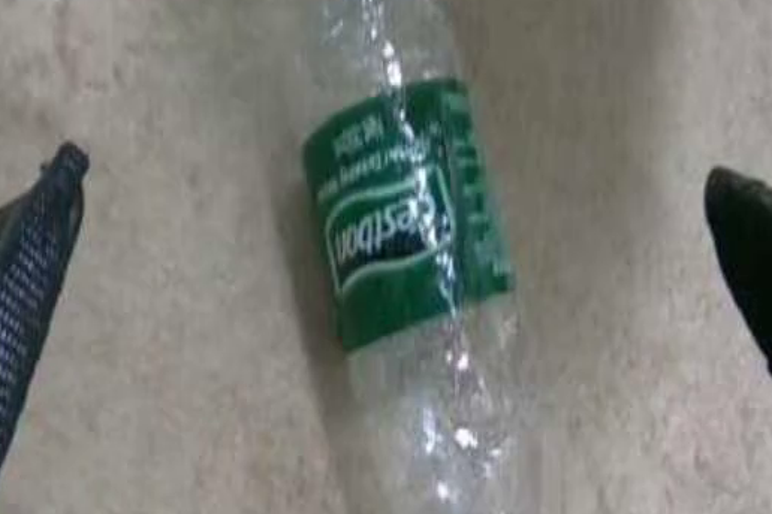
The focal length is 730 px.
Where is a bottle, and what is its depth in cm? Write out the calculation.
Position in the image: (415, 251)
Edges: (342, 345), (517, 311)
Span in the image = √((517 - 342)² + (345 - 311)²) = 178 px
Actual span ≈ 5.6 cm
Distance from the camera = focal length × actual span / span in the image = 730 × 5.6 / 178 = 23.0 cm
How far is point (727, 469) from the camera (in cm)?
32.7
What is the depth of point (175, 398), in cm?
22.9
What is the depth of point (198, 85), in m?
0.262
